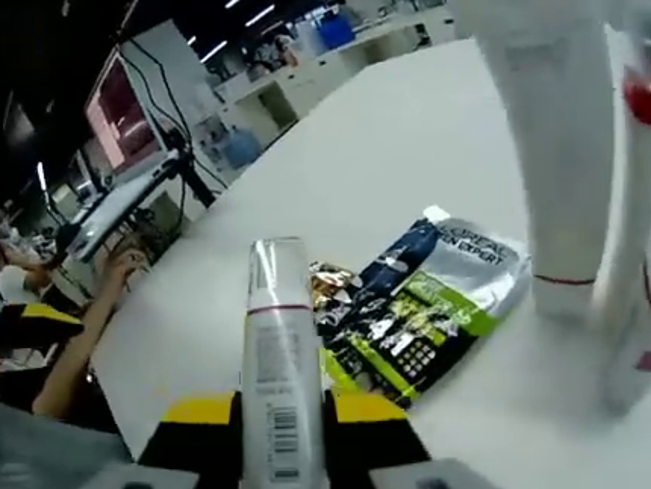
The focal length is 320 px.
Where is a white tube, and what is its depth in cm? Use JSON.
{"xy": [283, 474], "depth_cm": 8.0}
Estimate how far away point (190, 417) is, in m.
0.083
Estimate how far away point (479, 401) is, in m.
0.132
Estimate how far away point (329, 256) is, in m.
0.299
